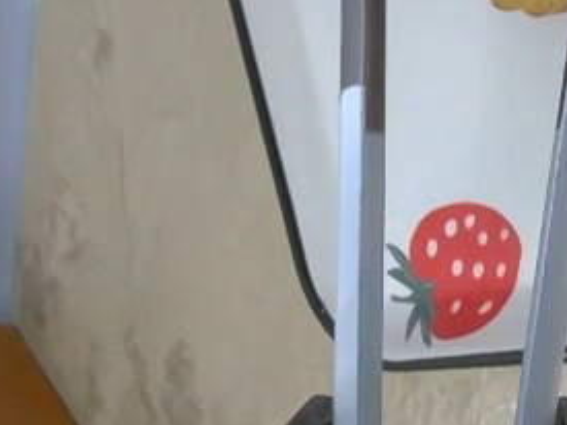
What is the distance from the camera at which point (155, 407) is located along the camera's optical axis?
0.507 metres

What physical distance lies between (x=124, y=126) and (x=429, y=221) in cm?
21.3

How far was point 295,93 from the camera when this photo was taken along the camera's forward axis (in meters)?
0.344

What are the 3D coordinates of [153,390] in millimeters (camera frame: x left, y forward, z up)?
(70, 506, -99)

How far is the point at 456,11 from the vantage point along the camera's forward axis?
0.919 feet

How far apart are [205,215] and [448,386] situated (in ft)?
0.518

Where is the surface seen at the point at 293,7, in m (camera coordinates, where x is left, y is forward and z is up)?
(-0.006, 0.342, 0.074)

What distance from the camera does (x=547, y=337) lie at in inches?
5.00

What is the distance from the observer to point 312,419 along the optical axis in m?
0.129

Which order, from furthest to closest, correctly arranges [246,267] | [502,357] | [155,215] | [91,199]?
1. [91,199]
2. [155,215]
3. [246,267]
4. [502,357]

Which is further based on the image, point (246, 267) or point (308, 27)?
point (246, 267)

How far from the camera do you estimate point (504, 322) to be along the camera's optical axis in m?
0.274

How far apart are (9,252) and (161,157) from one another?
9.64 inches

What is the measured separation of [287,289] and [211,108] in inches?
3.38

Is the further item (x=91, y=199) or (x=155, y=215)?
(x=91, y=199)

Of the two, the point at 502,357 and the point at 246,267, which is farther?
the point at 246,267

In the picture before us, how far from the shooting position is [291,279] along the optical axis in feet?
1.253

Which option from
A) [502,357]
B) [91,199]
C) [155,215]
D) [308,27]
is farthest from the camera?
[91,199]

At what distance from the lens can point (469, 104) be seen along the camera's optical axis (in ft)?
0.925

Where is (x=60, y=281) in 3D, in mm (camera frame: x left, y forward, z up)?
(132, 575, -44)

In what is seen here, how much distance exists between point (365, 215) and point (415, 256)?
188 mm

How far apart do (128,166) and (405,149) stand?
0.203 meters

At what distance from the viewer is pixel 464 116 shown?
28.4 cm
